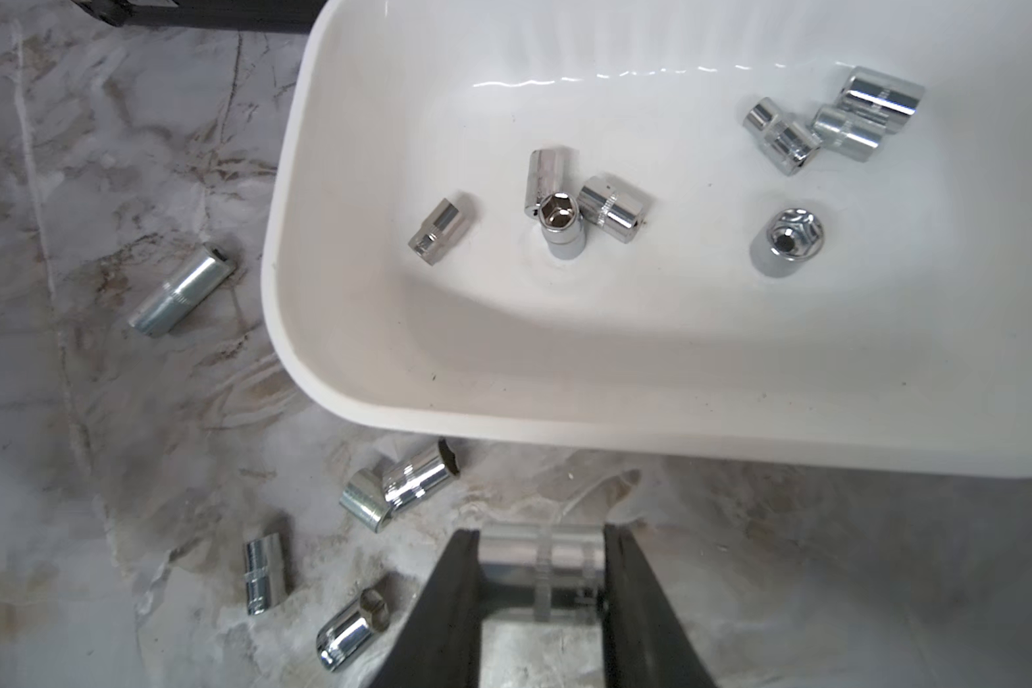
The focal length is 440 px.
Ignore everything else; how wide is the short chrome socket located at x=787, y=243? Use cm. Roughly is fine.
~2 cm.

